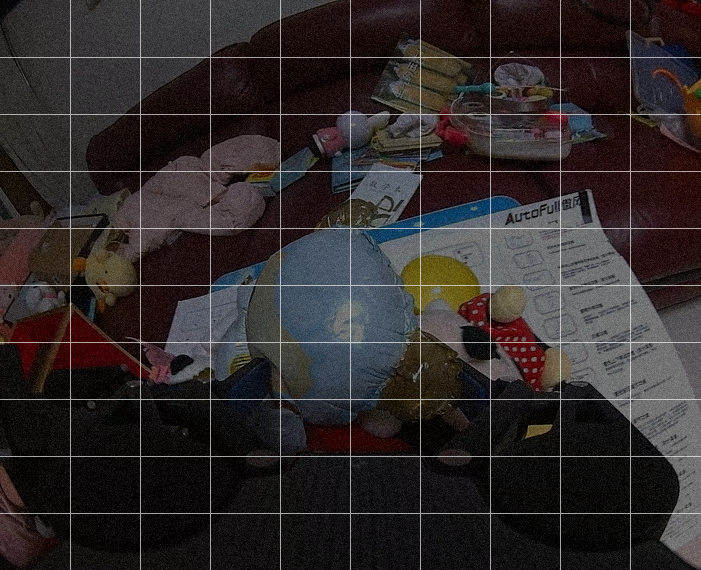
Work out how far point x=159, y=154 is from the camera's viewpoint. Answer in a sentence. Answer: From where the picture was taken, point x=159, y=154 is about 1014 mm away.
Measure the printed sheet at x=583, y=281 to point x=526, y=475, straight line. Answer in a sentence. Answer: The segment joining the printed sheet at x=583, y=281 and point x=526, y=475 has a length of 421 mm.
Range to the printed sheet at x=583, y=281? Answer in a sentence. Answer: The distance between the lens and the printed sheet at x=583, y=281 is 369 mm.
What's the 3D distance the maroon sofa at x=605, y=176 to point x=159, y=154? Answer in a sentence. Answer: From the maroon sofa at x=605, y=176 to point x=159, y=154 it is 1394 mm.
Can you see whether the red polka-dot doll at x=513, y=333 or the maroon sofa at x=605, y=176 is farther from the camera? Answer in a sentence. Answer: Between the red polka-dot doll at x=513, y=333 and the maroon sofa at x=605, y=176, the one lying at greater depth is the maroon sofa.
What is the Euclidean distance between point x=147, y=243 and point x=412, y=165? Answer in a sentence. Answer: The Euclidean distance from point x=147, y=243 to point x=412, y=165 measures 731 mm.
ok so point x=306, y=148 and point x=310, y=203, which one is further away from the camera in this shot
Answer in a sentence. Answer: Looking at point x=306, y=148 and point x=310, y=203, the one further back is point x=306, y=148.
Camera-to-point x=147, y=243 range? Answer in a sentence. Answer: Point x=147, y=243 has a depth from the camera of 789 mm.
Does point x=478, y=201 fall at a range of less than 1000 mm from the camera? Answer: yes
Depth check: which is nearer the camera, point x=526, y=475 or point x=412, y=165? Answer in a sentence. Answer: Between point x=526, y=475 and point x=412, y=165, the one closer to the camera is point x=526, y=475.
